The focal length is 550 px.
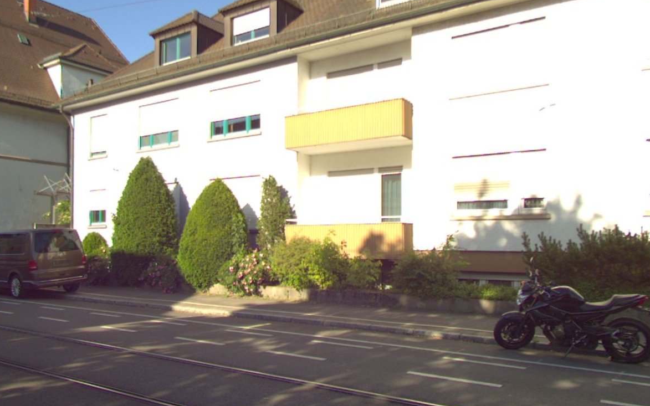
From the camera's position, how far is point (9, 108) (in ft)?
88.8

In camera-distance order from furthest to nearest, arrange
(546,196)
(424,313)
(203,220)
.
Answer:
(203,220)
(546,196)
(424,313)

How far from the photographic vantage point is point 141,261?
16.9 meters

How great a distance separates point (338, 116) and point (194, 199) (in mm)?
6396

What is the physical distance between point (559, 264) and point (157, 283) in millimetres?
11101

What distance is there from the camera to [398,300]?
41.4 feet

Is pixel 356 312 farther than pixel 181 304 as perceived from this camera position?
No

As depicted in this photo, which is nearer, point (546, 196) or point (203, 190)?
point (546, 196)

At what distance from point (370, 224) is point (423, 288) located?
2.60m

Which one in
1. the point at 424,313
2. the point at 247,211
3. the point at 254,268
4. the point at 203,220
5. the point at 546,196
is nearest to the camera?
the point at 424,313

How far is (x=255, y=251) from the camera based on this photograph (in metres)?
17.0

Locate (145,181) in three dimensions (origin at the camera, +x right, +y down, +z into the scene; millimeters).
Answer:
(-5860, -679, 17605)

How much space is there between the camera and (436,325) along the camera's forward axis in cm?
1036

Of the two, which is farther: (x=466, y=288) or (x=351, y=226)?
(x=351, y=226)

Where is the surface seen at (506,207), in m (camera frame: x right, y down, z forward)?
(4.30, 0.11, 13.70)

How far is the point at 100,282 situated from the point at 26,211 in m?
13.5

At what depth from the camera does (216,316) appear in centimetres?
1187

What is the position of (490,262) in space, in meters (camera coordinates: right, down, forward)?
(3.90, 1.39, 13.61)

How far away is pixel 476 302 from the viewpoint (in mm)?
11707

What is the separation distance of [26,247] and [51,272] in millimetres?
981

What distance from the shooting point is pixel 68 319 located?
10.5 metres

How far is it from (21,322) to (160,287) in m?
6.84

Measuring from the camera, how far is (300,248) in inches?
561
